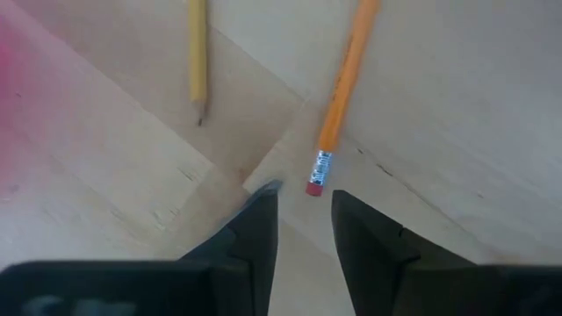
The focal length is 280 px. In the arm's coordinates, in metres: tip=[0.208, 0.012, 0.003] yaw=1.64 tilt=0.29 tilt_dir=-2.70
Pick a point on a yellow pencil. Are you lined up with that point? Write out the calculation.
Yellow pencil: at (196, 79)
Going straight down, the gripper lands at: (307, 196)
Error right in the image ≈ -0.050 m
Error up in the image ≈ 0.051 m
Image right, in the arm's axes = (cos(yaw), sin(yaw)) = (cos(1.64), sin(1.64)) = (-0.069, 0.998)
Image up, in the arm's axes = (-sin(yaw), cos(yaw)) = (-0.998, -0.069)
Move = error right × image right + error up × image up = -0.050 × (-0.069, 0.998) + 0.051 × (-0.998, -0.069) = (-0.047, -0.053) m
Target = tip + move = (0.208, 0.012) + (-0.047, -0.053) = (0.161, -0.041) m
Distance to move = √((-0.047)² + (-0.053)²) = 0.071 m
Lined up (within 0.02 m)? 0.071 ≥ 0.02, so no
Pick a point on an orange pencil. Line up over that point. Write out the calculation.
Orange pencil: at (362, 30)
Going straight down, the gripper lands at: (307, 196)
Error right in the image ≈ 0.022 m
Error up in the image ≈ 0.070 m
Image right, in the arm's axes = (cos(yaw), sin(yaw)) = (cos(1.64), sin(1.64)) = (-0.069, 0.998)
Image up, in the arm's axes = (-sin(yaw), cos(yaw)) = (-0.998, -0.069)
Move = error right × image right + error up × image up = 0.022 × (-0.069, 0.998) + 0.070 × (-0.998, -0.069) = (-0.071, 0.017) m
Target = tip + move = (0.208, 0.012) + (-0.071, 0.017) = (0.137, 0.029) m
Distance to move = √((-0.071)² + 0.017²) = 0.073 m
Lined up already (within 0.02 m)? 0.073 ≥ 0.02, so no
